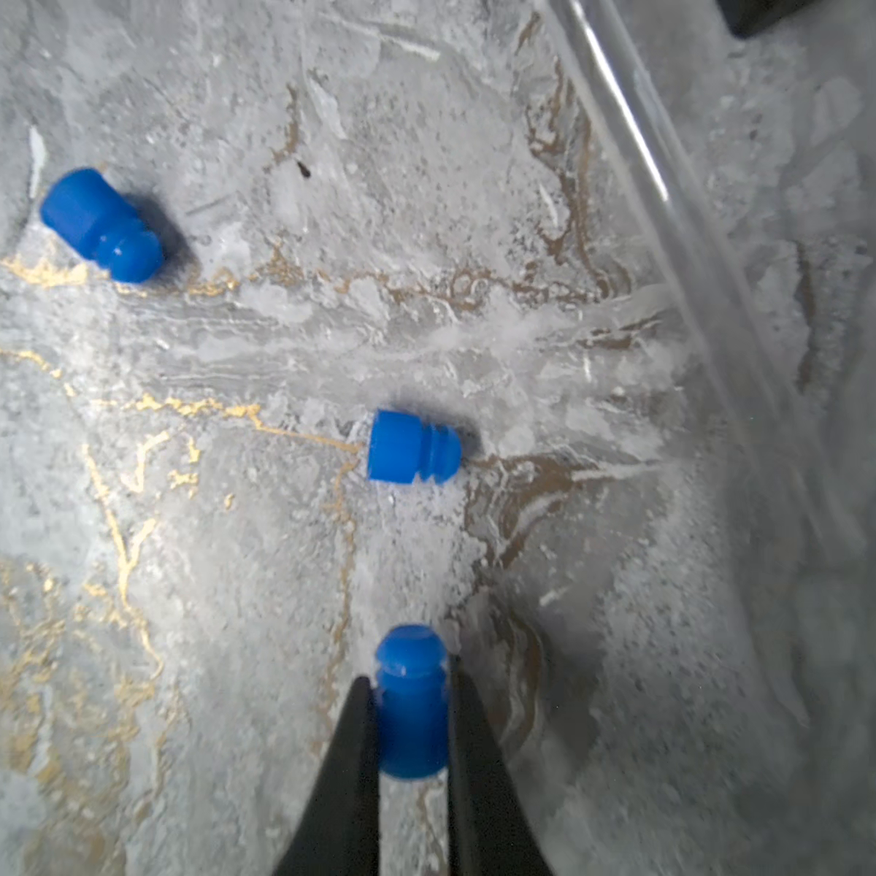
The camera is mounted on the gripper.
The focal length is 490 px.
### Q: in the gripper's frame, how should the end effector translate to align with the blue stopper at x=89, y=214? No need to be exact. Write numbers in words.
left seven centimetres, up eight centimetres

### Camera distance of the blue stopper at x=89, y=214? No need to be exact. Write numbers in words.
ten centimetres

